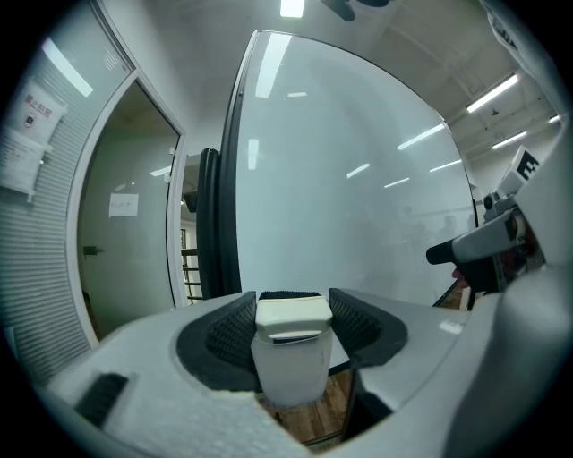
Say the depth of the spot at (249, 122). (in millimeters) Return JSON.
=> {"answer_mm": 148}
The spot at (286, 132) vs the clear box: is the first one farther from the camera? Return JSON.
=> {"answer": null}
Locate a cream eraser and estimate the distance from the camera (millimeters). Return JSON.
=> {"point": [293, 318], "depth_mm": 72}
